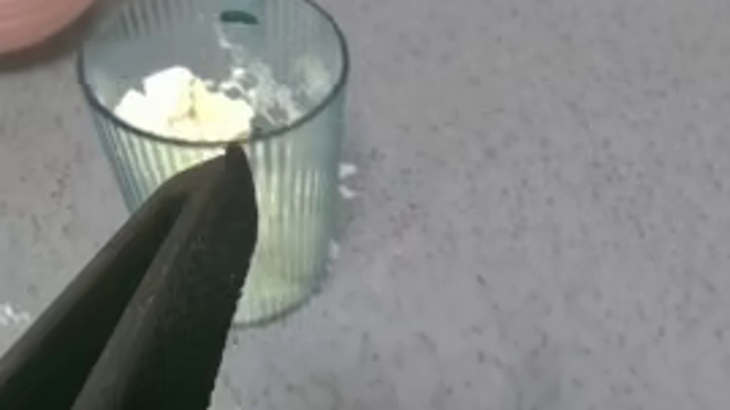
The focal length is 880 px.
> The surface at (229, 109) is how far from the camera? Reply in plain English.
344 mm.
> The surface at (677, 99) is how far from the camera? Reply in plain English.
452 mm.
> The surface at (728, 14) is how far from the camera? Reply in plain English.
501 mm.
